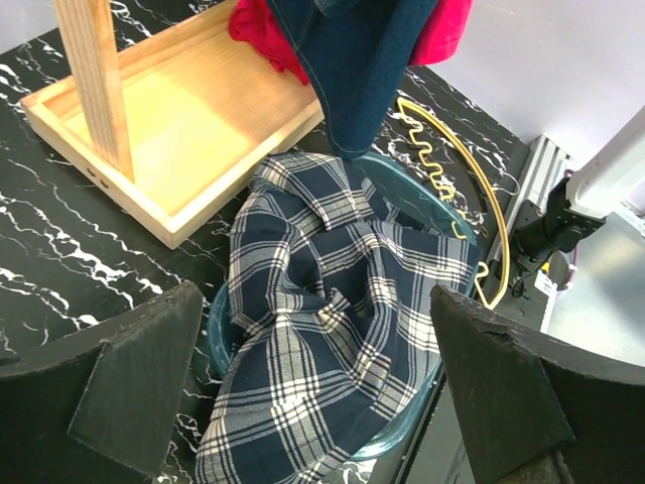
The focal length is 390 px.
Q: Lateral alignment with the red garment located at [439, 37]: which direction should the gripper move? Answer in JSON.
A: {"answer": "right"}
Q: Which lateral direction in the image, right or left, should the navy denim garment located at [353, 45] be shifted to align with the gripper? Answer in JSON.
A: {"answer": "left"}
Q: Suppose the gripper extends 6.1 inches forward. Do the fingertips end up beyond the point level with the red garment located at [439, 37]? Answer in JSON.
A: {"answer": false}
